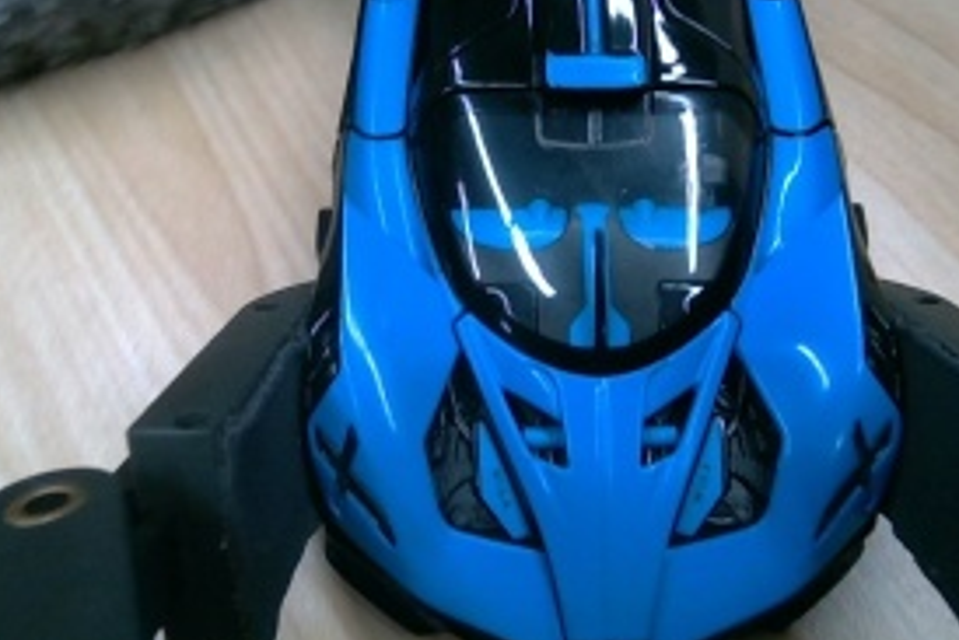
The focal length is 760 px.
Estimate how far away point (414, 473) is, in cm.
7.2
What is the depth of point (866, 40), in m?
0.134
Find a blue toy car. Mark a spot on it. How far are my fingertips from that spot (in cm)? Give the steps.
Where the fingertips would meet: at (583, 316), depth: about 11.2 cm
Blue toy car: at (603, 424), depth: about 7.1 cm
Ahead = object depth - fingertip depth = 7.1 - 11.2 = -4.1 cm
Right of the fingertips: about -0.1 cm
Down from the fingertips: about 0.8 cm
Distance = sqrt(ahead^2 + right^2 + down^2) = sqrt((-4.1)^2 + (-0.1)^2 + 0.8^2) = 4.2 cm
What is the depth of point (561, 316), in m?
0.073
